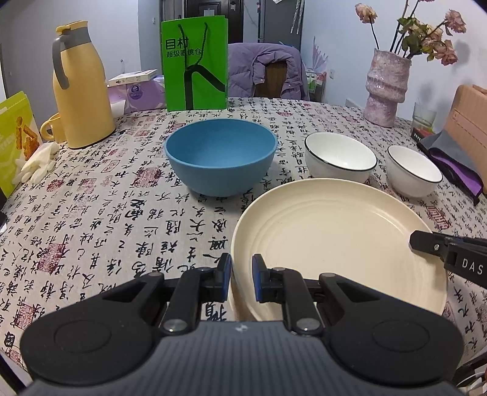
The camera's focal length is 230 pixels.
Swiping on a touchscreen showing this image from the pink vase near (386, 88) straight over to the yellow jug near (80, 85), would the swipe go left or right?
[A] left [B] right
[A]
In a 1x2 grid whose cells are indexed by increasing x, which cell contains the pink vase near (386, 88), column 1 or column 0?
[A] column 0 [B] column 1
[B]
